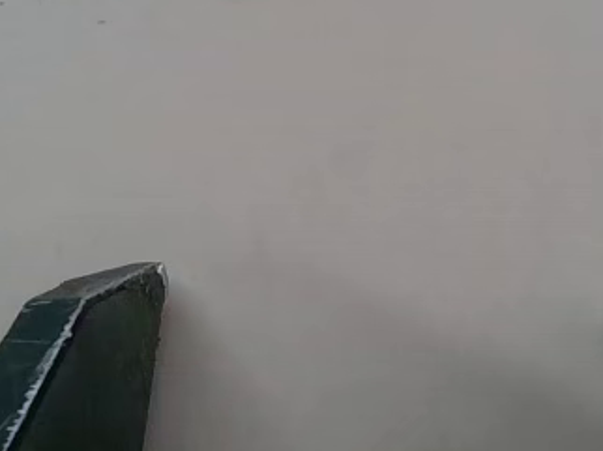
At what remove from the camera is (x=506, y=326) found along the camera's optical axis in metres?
0.106

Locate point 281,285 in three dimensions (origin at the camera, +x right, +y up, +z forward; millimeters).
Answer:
(-3, -9, 110)

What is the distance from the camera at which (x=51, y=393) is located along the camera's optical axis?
0.213 ft

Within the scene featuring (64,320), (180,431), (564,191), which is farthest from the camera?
(564,191)

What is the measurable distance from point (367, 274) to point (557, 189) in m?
0.036

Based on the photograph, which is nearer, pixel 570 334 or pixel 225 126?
pixel 570 334

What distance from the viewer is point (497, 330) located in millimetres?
106

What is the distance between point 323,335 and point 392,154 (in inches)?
1.43

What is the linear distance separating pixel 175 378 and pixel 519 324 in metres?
0.049

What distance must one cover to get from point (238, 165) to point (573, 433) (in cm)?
6.6

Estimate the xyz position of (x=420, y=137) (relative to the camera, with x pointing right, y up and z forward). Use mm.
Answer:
(21, 15, 128)

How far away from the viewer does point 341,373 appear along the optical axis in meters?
0.102

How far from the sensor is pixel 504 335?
0.105 m

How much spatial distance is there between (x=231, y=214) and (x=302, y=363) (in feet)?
0.091

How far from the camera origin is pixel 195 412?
0.099 metres

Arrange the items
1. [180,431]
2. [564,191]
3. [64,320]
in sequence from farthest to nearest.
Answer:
1. [564,191]
2. [180,431]
3. [64,320]

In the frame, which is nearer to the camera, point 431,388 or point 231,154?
point 431,388

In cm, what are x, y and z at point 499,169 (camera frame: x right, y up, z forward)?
(3.3, 0.9, 12.3)

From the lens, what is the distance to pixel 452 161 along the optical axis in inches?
4.90

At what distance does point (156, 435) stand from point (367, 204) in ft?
0.157

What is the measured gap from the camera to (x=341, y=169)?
12.3 cm

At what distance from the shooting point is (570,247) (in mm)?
113

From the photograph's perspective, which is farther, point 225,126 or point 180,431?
point 225,126
